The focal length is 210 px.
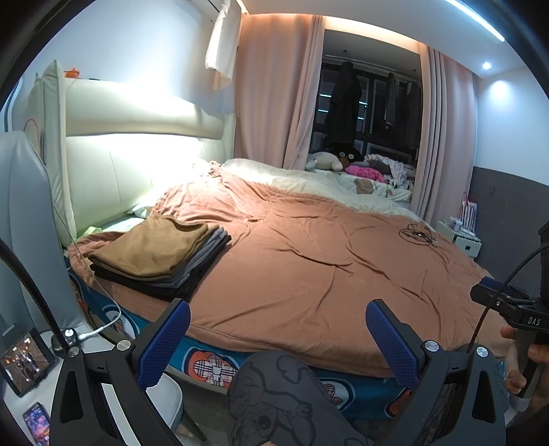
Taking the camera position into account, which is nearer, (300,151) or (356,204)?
(356,204)

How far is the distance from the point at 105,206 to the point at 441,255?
1539 millimetres

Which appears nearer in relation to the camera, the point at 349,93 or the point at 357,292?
the point at 357,292

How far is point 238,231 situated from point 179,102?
3.155ft

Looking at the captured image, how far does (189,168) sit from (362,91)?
2.47 meters

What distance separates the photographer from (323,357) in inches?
13.29

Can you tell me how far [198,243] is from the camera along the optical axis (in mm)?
496

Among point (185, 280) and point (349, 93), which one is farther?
point (349, 93)

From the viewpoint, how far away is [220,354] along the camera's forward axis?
1.330 feet

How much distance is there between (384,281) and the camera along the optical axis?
0.57 m

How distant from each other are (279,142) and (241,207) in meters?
1.02

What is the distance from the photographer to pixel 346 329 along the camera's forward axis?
0.38 m

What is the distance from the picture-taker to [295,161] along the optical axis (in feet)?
5.91

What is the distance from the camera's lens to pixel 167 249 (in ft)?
1.49

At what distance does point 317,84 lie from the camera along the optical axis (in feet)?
4.91

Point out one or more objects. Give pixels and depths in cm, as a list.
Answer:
- headboard (137, 144): 78.1 cm
- orange blanket (326, 274): 58.4 cm

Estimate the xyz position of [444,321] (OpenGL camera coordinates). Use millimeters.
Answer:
(435, -216, -377)

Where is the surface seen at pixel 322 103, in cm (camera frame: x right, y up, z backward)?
(60.5, 169.2, -222.9)
